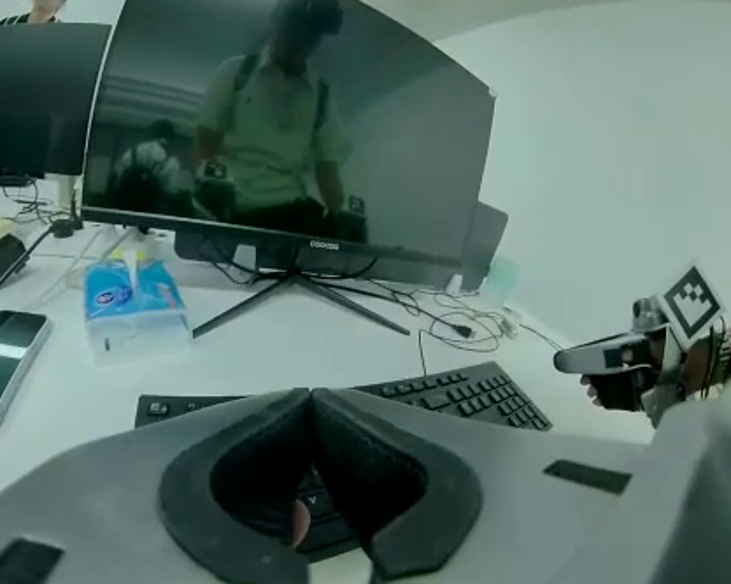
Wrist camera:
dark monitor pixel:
(281, 121)
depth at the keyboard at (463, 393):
29.6 centimeters
